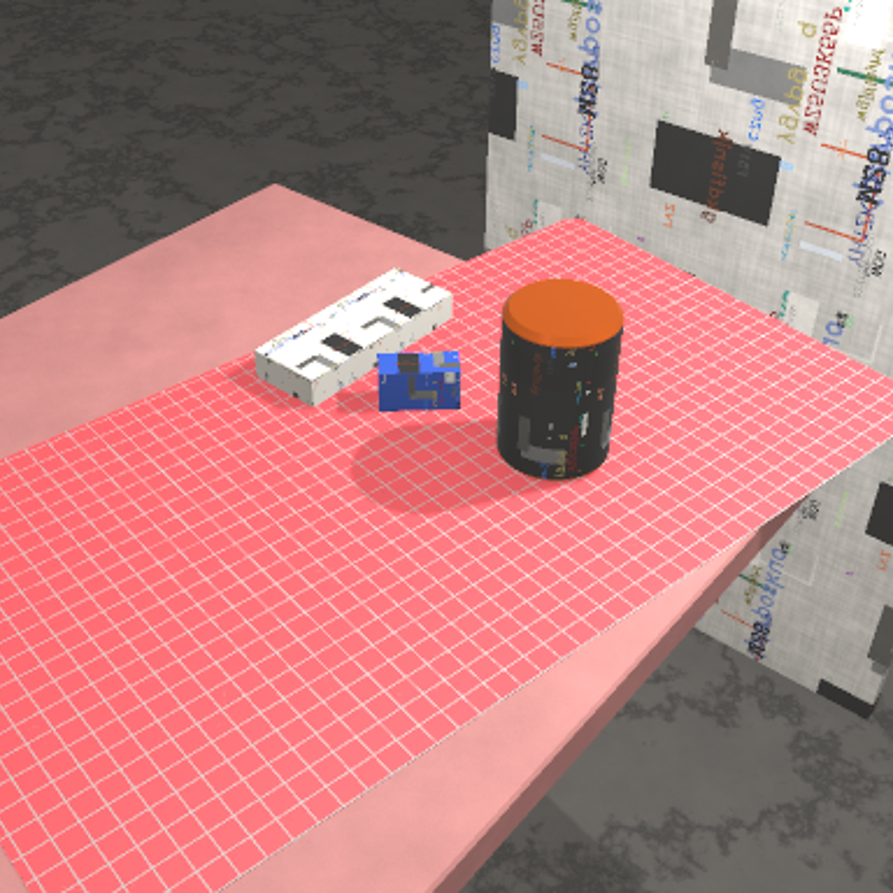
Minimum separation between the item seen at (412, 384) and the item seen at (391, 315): 2.0 centimeters
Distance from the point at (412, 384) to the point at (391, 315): 8.6 centimeters
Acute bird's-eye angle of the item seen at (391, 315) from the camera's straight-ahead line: 40 degrees
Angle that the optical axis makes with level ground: 39 degrees
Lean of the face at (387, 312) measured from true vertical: 90 degrees
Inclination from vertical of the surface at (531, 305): 90 degrees
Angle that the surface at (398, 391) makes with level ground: 90 degrees
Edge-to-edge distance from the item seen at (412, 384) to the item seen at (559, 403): 3.7 centimeters
